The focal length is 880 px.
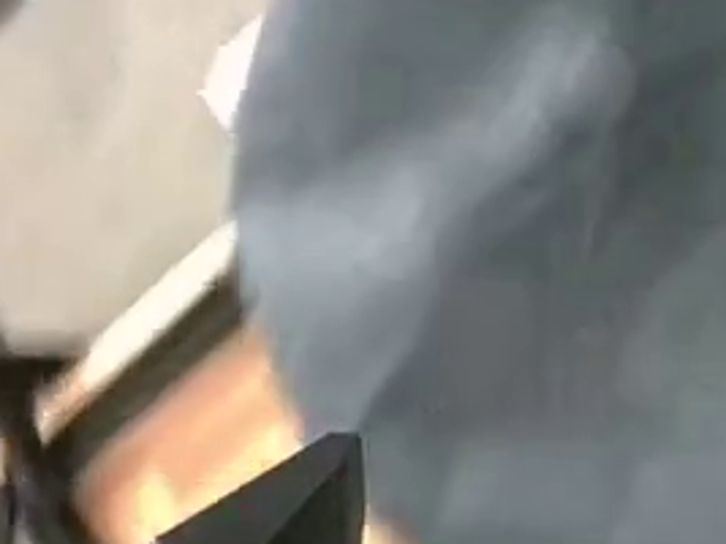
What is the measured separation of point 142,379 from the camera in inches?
18.92

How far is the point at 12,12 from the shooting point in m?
1.543

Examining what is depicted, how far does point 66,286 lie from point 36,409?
954mm

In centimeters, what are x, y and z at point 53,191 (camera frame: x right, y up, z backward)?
(-47.1, 12.1, -144.7)

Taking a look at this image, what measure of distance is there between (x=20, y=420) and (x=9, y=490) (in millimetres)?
38

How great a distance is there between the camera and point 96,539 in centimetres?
47.5

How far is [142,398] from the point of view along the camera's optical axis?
1.571 ft

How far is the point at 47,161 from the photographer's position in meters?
1.461

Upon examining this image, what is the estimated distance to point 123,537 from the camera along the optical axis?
1.538 feet

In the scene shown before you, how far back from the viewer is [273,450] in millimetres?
445

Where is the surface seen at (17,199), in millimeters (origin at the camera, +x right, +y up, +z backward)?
(-532, 110, -1472)

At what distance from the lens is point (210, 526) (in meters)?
0.082

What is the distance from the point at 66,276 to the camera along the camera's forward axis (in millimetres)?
1411

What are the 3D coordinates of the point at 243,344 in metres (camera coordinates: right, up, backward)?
(-0.059, -0.037, -0.462)
